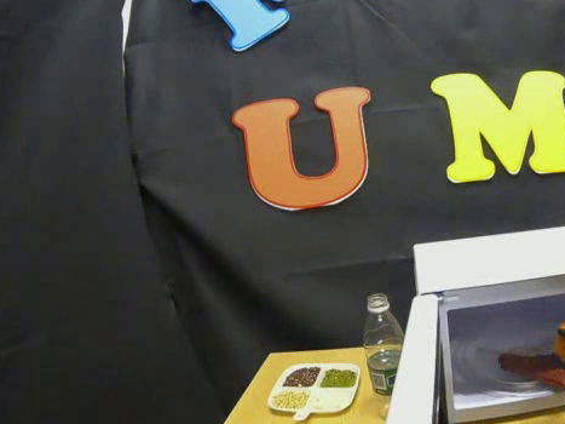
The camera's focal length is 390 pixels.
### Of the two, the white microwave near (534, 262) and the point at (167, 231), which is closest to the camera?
the white microwave near (534, 262)

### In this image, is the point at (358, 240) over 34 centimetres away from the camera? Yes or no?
yes

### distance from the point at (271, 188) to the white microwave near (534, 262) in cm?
~57 centimetres

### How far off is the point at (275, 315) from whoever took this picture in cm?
~85 centimetres

